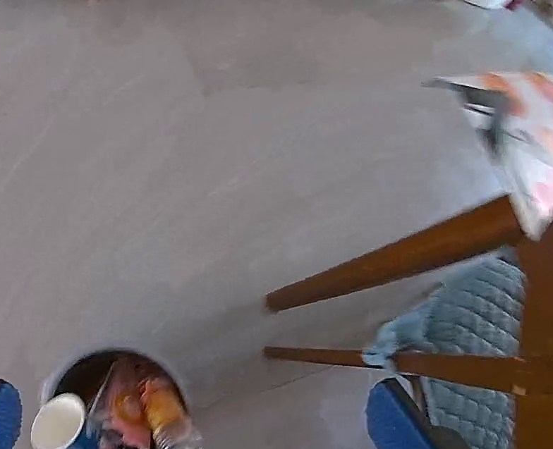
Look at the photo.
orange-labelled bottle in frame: yes
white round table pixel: not in view
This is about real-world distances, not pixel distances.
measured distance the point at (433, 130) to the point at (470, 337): 36.8 in
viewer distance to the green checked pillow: can't see any green checked pillow
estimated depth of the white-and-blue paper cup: 18.3 in
